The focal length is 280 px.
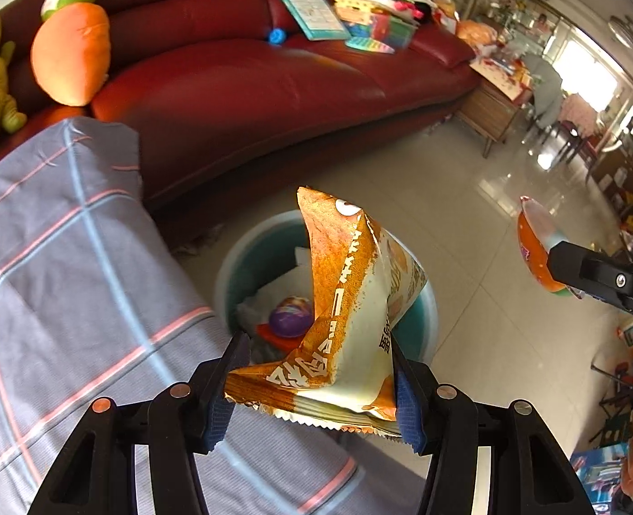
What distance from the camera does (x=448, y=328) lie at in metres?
0.758

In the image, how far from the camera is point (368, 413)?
8.5 cm

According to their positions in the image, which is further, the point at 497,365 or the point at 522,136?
the point at 522,136

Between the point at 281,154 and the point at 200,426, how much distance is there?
61.2 cm

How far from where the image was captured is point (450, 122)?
5.193 ft

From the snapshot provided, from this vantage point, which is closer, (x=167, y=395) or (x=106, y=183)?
(x=167, y=395)

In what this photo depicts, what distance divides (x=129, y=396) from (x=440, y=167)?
1406mm

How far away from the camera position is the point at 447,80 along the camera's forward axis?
0.961 metres

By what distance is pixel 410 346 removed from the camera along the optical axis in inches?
11.37

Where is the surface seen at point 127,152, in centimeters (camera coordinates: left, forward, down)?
(28.5, 32.9, -16.4)

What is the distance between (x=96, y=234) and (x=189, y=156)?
27.8cm

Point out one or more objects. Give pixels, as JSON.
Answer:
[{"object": "desk", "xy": [48, 292]}]

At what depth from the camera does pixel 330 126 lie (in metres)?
0.629

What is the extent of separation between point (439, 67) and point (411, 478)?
1.431 meters

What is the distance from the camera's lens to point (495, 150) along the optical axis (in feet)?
5.183

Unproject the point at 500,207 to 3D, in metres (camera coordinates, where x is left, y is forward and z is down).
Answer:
(-0.941, 1.180, -0.264)

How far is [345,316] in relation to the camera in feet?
0.282

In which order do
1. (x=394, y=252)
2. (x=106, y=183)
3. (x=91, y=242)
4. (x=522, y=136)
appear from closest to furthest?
(x=394, y=252) → (x=91, y=242) → (x=106, y=183) → (x=522, y=136)
